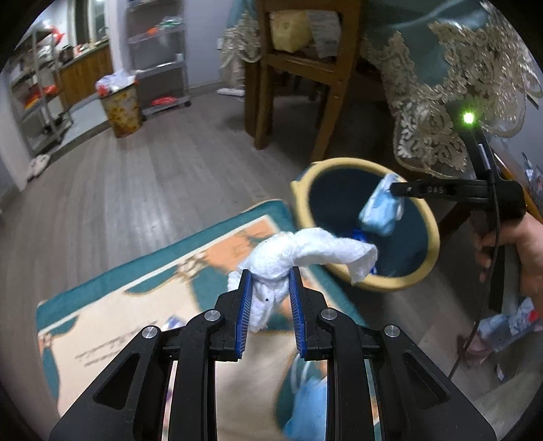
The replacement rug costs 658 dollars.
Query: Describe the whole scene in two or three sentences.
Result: A black gripper holds a crumpled white item above a patterned rug on a grey wood-look floor. Nearby, a hand-held black device with a green light holds a pale blue and white item over a round container with a pale yellow rim. A wooden chair and a teal cloth with lace edging are in the background, along with some shelves.
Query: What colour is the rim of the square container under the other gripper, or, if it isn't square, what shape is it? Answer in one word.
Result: round
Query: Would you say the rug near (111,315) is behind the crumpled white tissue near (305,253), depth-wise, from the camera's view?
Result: yep
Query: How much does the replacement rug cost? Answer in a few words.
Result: 658 dollars
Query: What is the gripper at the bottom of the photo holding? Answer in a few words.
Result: a crumpled white tissue-like item
